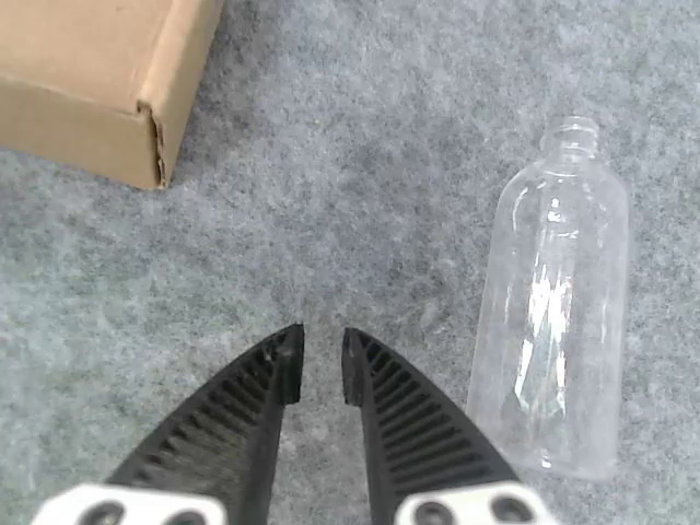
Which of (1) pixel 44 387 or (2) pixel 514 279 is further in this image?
(2) pixel 514 279

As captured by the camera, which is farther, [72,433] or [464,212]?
[464,212]

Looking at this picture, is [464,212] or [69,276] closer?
[69,276]

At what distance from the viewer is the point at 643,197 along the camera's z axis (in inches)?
8.08

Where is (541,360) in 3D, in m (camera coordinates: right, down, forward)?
(0.064, 0.034, 0.175)

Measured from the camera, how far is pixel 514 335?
173 mm

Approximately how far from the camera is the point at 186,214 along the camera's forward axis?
0.15m

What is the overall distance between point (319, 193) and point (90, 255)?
6.9cm

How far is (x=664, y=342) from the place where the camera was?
0.644 feet

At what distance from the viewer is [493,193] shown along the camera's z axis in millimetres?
182

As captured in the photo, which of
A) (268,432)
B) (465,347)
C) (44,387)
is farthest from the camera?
(465,347)

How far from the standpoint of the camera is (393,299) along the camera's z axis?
0.533 feet

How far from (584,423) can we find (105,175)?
0.575 feet

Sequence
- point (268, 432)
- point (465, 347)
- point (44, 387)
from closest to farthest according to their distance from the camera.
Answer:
point (268, 432), point (44, 387), point (465, 347)

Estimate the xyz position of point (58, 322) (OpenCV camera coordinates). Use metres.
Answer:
(-0.080, 0.016, 0.132)

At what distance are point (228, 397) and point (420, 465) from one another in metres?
0.04

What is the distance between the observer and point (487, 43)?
0.633 feet

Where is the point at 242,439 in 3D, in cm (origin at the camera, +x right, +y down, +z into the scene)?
(-2.1, 3.2, 9.0)

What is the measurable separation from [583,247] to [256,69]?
13.6 centimetres

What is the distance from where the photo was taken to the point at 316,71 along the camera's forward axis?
0.17 metres

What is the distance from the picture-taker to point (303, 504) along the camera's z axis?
0.14 meters

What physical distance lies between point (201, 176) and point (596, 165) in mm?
152
